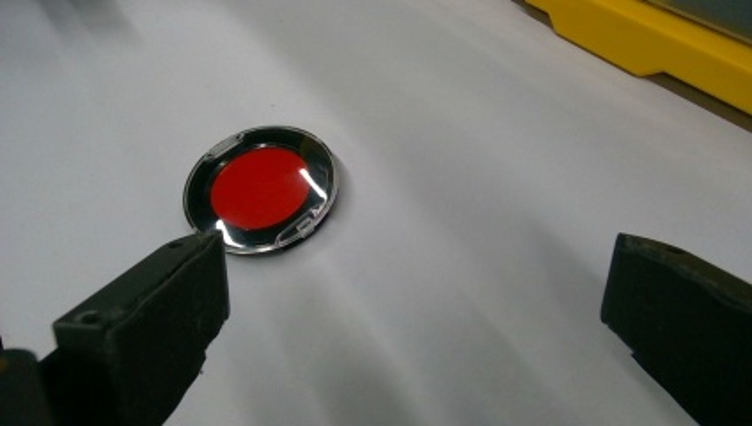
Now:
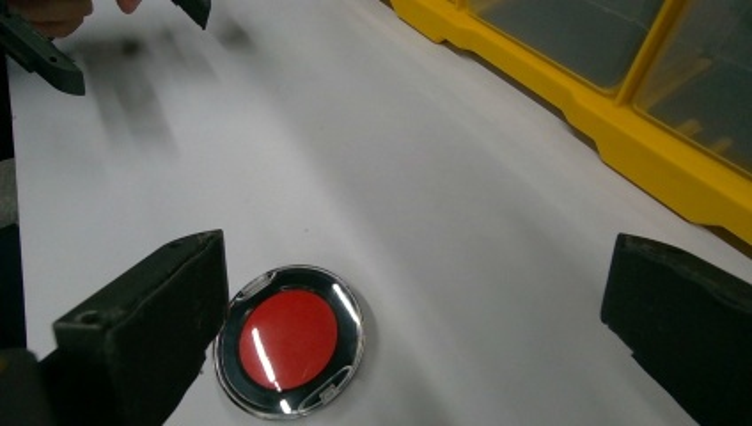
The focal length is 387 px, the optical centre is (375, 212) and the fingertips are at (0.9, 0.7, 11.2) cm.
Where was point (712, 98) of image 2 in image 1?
out of view
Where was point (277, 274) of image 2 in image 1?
[246, 135]
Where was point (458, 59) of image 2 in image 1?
out of view
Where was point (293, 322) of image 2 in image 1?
[263, 175]
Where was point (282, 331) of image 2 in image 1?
[252, 182]
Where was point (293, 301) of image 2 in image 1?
[264, 157]
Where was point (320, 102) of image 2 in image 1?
out of view
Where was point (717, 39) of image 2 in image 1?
out of view
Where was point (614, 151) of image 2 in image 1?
[566, 21]
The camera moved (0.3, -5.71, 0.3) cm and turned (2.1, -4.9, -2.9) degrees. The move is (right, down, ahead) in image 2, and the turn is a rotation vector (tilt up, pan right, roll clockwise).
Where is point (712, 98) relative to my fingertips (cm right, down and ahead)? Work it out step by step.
Match in image 1: out of view, so can't triangulate
Depth ~ 15.6 cm
Right of the camera ~ 13.7 cm
Down from the camera ~ -4.7 cm
Offset = (right, down, depth) - fingertips = (13.7, -4.7, 15.6) - (0.9, 0.7, 11.2) = (12.8, -5.4, 4.4) cm
Between the fingers? no
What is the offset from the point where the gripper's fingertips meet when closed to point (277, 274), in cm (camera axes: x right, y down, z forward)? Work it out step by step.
Match in image 1: (246, 135)
Lens distortion: small
Without the rotation = (246, 135) rotated by (-2.1, 4.9, 2.9) degrees = (286, 146)
Shift in y = 146 - 274 = -128 px
Pixels from centre = 146 - 212 = -66 px
Depth = (focal length * move down - pixels from centre * move ahead) / shift = (387 * (-5.71) - (-66) * 0.3) / (-128) = (-2209.77 - (-19.8)) / (-128) = -2189.97 / (-128) = 17.1 cm
Right of the camera = (x - centre x) * depth / focal length = (277 - 375) * 17.1 / 387 = -4.3 cm
Down from the camera = (y - centre y) * depth / focal length = (274 - 212) * 17.1 / 387 = 2.7 cm
Offset = (right, down, depth) - fingertips = (-4.3, 2.7, 17.1) - (0.9, 0.7, 11.2) = (-5.2, 2.0, 5.9) cm
Between the fingers? no
